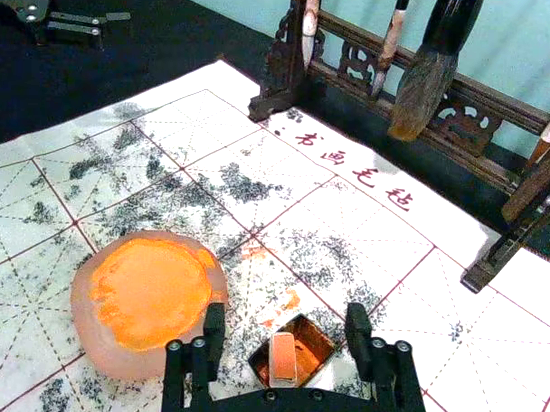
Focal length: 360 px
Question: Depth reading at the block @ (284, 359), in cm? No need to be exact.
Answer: That's 14 centimeters.

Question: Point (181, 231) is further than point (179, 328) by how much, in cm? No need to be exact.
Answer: Roughly 7 centimeters.

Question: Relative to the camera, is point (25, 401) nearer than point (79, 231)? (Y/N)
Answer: Y.

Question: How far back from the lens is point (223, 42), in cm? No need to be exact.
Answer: It's about 50 centimeters away.

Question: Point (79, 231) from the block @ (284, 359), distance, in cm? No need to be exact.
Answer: 21 centimeters

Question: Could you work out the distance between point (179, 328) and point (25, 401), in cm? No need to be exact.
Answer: Looks like 9 centimeters.

